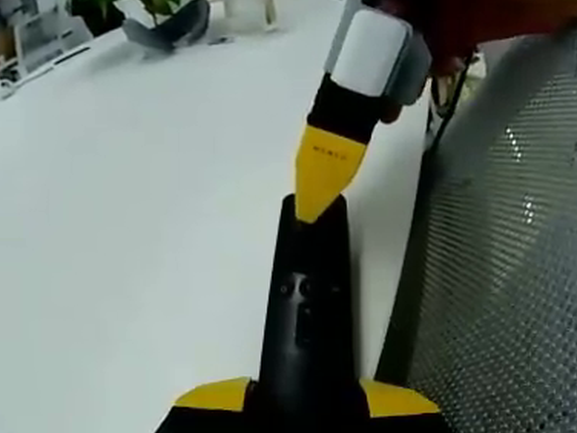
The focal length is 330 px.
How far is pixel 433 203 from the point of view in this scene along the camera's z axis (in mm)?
185

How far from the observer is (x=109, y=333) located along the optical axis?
148 millimetres

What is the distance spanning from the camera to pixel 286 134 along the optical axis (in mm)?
272

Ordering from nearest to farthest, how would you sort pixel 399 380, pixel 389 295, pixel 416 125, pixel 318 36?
pixel 399 380
pixel 389 295
pixel 416 125
pixel 318 36

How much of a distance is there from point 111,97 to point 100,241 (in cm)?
28.8

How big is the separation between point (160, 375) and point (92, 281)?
8.1 cm

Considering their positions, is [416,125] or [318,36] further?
[318,36]

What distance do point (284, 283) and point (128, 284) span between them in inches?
3.97

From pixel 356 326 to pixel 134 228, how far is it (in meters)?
0.155

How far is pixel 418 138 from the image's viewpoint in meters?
0.253

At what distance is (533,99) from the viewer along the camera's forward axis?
12.7cm

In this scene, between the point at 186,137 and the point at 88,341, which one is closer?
the point at 88,341

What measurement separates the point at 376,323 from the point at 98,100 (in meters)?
0.451

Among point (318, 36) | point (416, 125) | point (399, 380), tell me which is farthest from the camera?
point (318, 36)

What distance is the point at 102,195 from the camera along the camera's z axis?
0.231m

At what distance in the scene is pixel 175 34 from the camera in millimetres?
509

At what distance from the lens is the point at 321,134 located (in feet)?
0.439

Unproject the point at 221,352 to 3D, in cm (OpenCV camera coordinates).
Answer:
(-3.2, 6.3, 14.0)

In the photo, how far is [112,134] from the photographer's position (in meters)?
0.304

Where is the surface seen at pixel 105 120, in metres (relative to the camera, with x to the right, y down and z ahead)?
(-0.221, -0.114, 0.332)

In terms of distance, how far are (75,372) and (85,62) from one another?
738 millimetres

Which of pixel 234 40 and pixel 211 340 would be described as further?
pixel 234 40

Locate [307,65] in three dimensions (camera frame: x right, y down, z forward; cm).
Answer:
(2.3, -20.2, 40.1)
